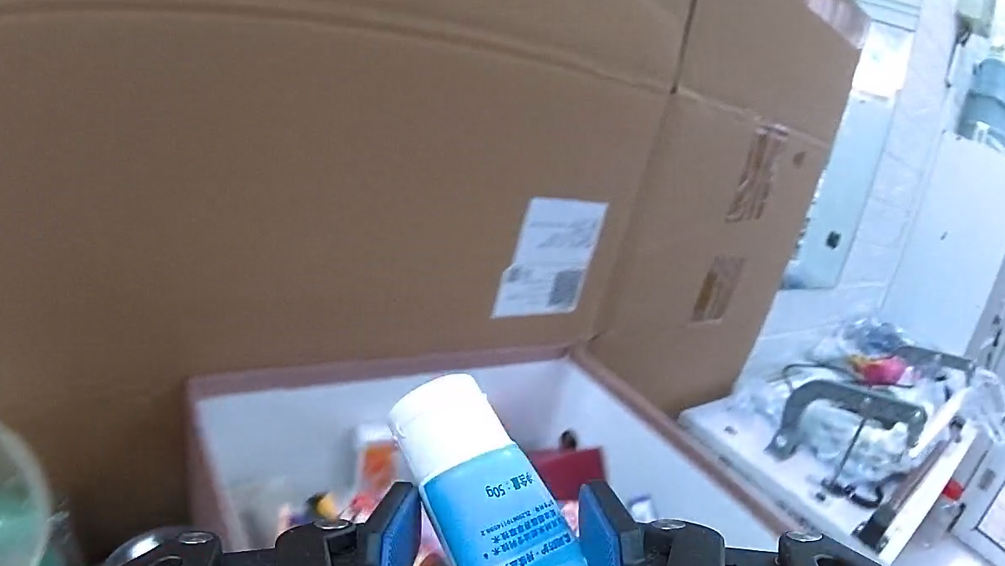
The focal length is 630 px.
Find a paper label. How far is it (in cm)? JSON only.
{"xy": [561, 232], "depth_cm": 44.4}
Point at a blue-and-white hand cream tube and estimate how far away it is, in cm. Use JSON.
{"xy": [520, 564], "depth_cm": 13.7}
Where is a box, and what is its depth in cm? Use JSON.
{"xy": [171, 85], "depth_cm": 25.1}
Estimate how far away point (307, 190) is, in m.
0.321
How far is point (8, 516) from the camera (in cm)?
25.1
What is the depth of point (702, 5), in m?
0.404
